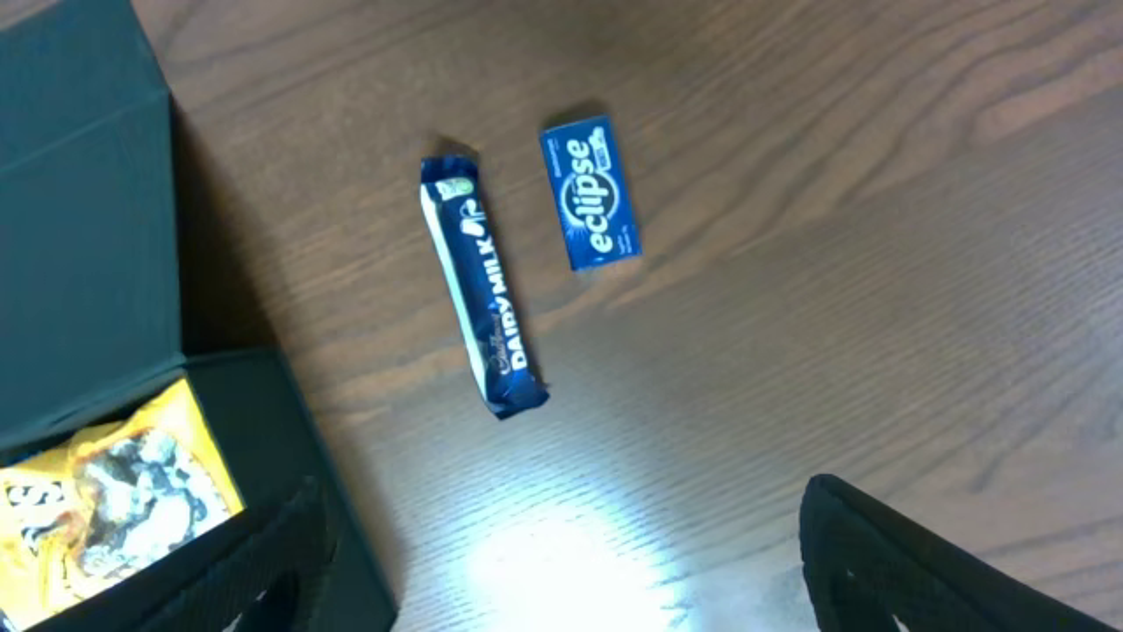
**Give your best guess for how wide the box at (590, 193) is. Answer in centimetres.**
Probably around 3.9 centimetres.

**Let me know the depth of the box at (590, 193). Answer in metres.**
Roughly 0.303 metres.

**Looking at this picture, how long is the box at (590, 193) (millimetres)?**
Roughly 76 millimetres at its longest.

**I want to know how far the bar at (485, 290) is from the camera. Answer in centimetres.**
Roughly 30.5 centimetres from the viewpoint.

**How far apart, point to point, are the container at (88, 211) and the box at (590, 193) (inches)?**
Just about 11.0 inches.

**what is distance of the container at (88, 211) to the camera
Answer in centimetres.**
Close to 31.4 centimetres.

